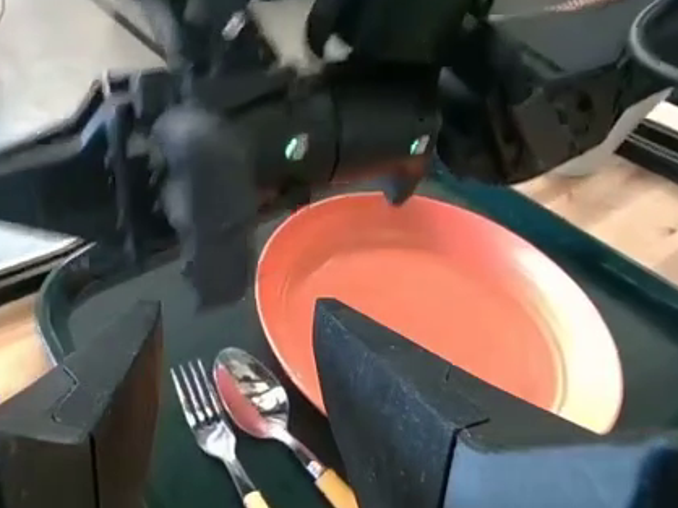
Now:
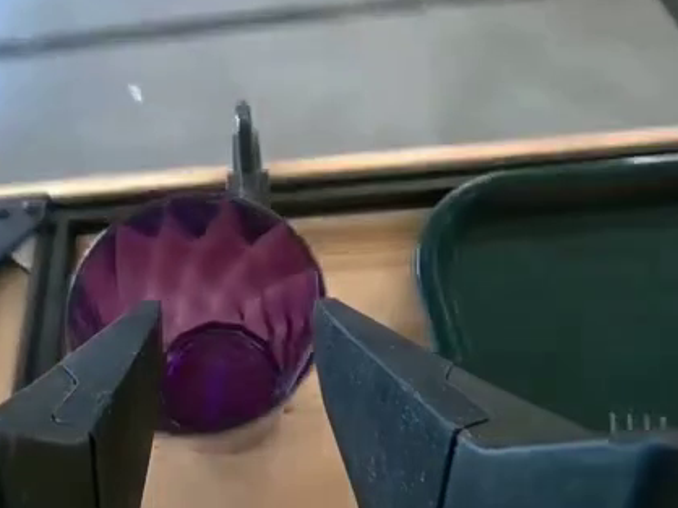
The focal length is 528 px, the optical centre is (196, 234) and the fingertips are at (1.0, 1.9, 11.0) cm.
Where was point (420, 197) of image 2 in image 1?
[29, 285]
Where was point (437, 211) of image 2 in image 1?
[43, 292]
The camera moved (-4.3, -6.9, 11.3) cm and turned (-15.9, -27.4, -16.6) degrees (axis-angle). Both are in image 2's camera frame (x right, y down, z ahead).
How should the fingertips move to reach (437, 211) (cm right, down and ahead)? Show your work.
Match in image 1: (43, 292)
Lens distortion: small
Corrected for the turn = (43, 292) rotated by (15.9, 27.4, 16.6) degrees = (310, 135)
Shift in x = 310 - 437 = -127 px
Pixels from centre = 310 - 196 = 114 px
Depth = (focal length × move right - pixels from centre × move ahead) / shift = (528 × (-4.3) - 114 × 11.3) / (-127) = (-2270.4 - 1288.2) / (-127) = -3558.6 / (-127) = 28.0 cm
Right of the camera = (x - centre x) × depth / focal length = (437 - 196) × 28.0 / 528 = 12.8 cm
Down from the camera = (y - centre y) × depth / focal length = (211 - 234) × 28.0 / 528 = -1.2 cm
From the fingertips = (right, down, depth) - fingertips = (12.8, -1.2, 28.0) - (1.0, 1.9, 11.0) = (11.8, -3.1, 17.0) cm
Would the fingertips close on that exact spot? no
